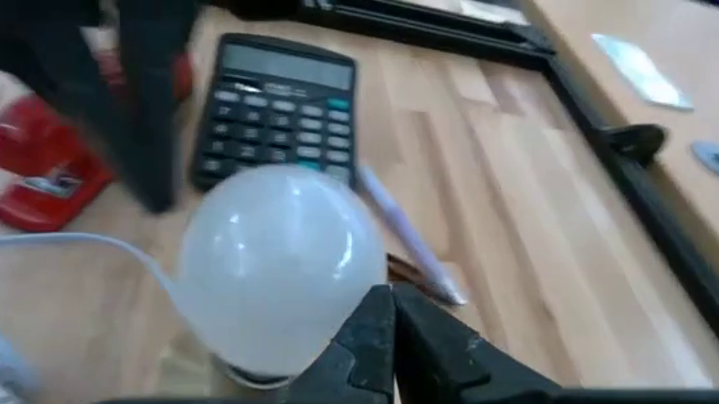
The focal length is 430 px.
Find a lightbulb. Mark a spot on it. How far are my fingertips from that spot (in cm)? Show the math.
Where the fingertips would meet: pixel (393, 310), depth ≈ 10.9 cm
Lightbulb: pixel (282, 262), depth ≈ 11.8 cm
Ahead = object depth - fingertip depth = 11.8 - 10.9 = 0.9 cm
Right of the fingertips ≈ -2.9 cm
Down from the fingertips ≈ -1.2 cm
Total distance = sqrt(ahead^2 + right^2 + down^2) = sqrt(0.9^2 + (-2.9)^2 + (-1.2)^2) = 3.3 cm
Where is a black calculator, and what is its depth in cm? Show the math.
Position in the image: (279, 103)
Edges: (203, 112), (354, 110)
Apparent size = sqrt((354 - 203)^2 + (112 - 110)^2) = 151 px
True size ≈ 11.7 cm
Distance from the camera = focal length * true size / apparent size = 430 * 11.7 / 151 = 33.3 cm
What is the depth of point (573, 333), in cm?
29.6
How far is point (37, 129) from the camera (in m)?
0.224
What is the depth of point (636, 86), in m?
0.587
